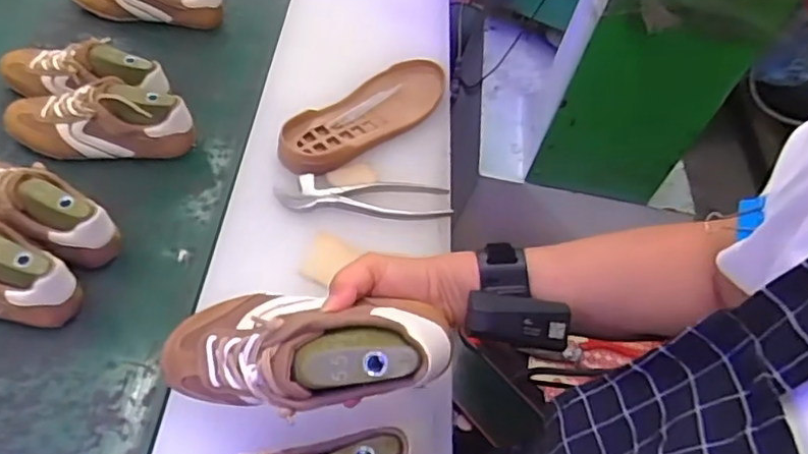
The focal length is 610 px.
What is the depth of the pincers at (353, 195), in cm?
67.4
